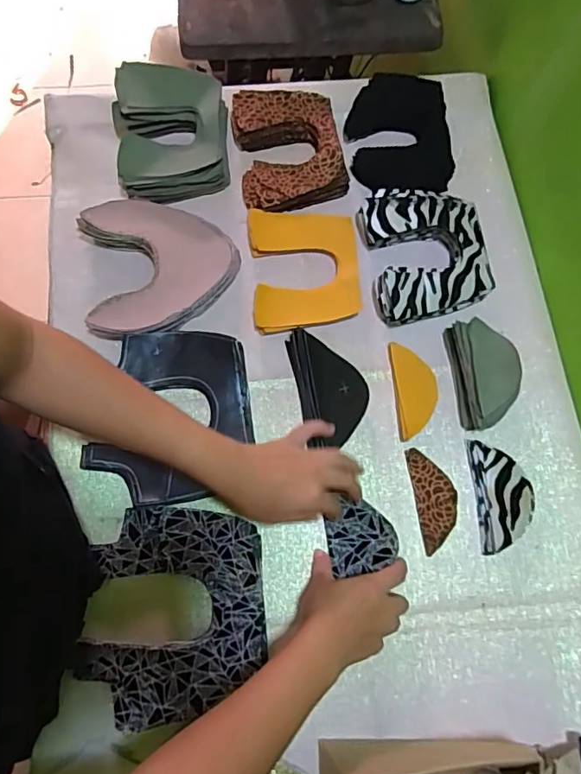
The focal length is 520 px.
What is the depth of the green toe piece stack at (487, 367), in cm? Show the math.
Edges: (473, 317), (495, 425)
True span ~ 12.1 cm
Span in pixels = sqrt((495 - 473)**2 + (425 - 317)**2) = 110 px
Depth = focal length * true span / span in pixels = 520 * 12.1 / 110 = 57.2 cm
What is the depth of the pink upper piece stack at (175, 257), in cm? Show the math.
Edges: (84, 235), (227, 235)
True span ~ 16.8 cm
Span in pixels = 227 - 84 = 143 px
Depth = focal length * true span / span in pixels = 520 * 16.8 / 143 = 61.1 cm
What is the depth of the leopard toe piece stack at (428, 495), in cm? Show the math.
Edges: (411, 447), (433, 555)
True span ~ 11.7 cm
Span in pixels = sqrt((433 - 411)**2 + (555 - 447)**2) = 110 px
Depth = focal length * true span / span in pixels = 520 * 11.7 / 110 = 55.3 cm
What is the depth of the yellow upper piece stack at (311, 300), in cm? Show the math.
Edges: (304, 213), (304, 327)
True span ~ 13.7 cm
Span in pixels = 327 - 213 = 114 px
Depth = focal length * true span / span in pixels = 520 * 13.7 / 114 = 62.5 cm
